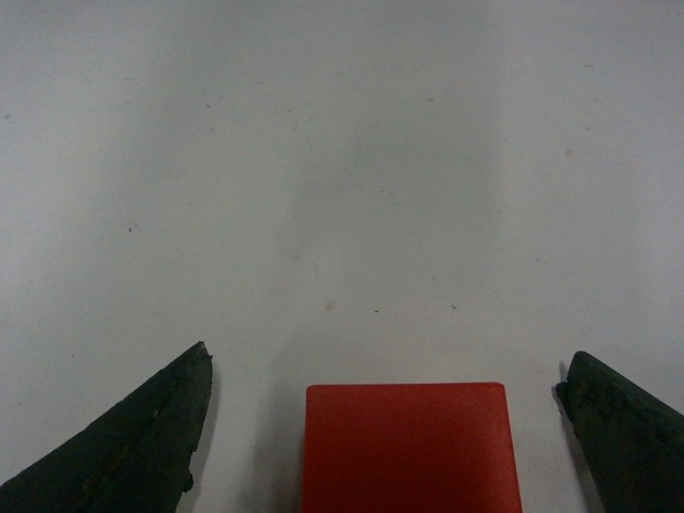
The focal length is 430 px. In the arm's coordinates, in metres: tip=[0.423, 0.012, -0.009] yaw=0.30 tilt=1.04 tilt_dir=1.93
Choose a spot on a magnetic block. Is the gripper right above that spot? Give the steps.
Magnetic block: at (408, 450)
Going straight down, the gripper lands at: (390, 373)
Offset right in the image ≈ 0.003 m
Offset up in the image ≈ -0.020 m
Image right, in the arm's axes = (cos(yaw), sin(yaw)) = (cos(0.30), sin(0.30)) = (0.955, 0.296)
Image up, in the arm's axes = (-sin(yaw), cos(yaw)) = (-0.296, 0.955)
Move = offset right × image right + offset up × image up = 0.003 × (0.955, 0.296) + (-0.020) × (-0.296, 0.955) = (0.009, -0.018) m
New position = tip + move = (0.423, 0.012) + (0.009, -0.018) = (0.432, -0.006) m
Distance to move = √(0.009² + (-0.018)²) = 0.02012 m
Lined up (within 0.02 m)? 0.02012 ≥ 0.02, so no
